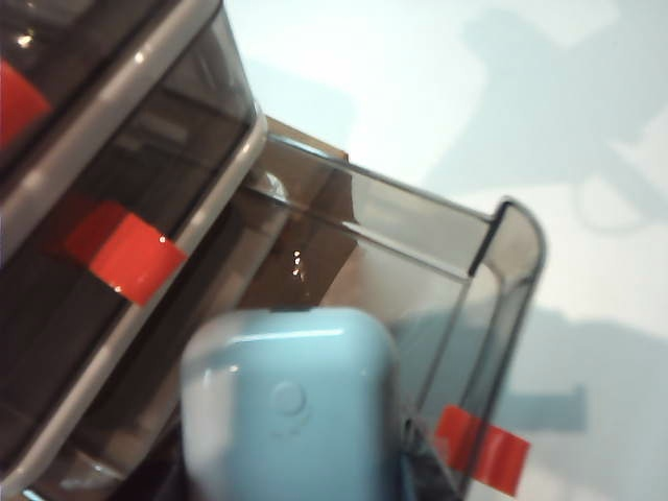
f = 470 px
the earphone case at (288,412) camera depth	3 inches
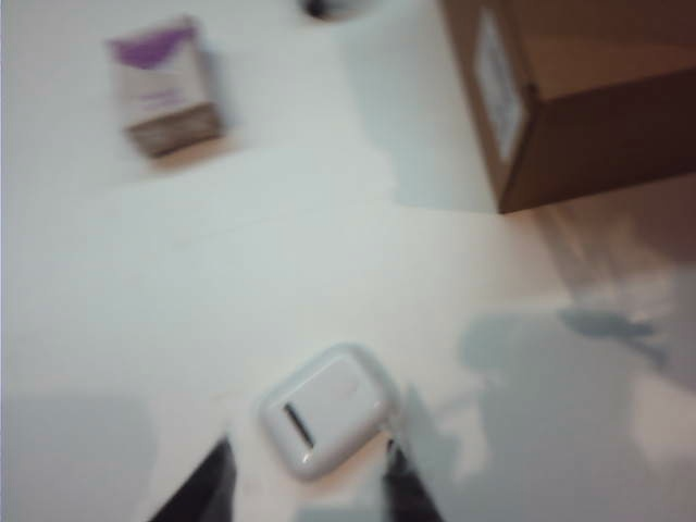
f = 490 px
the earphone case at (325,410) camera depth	9 inches
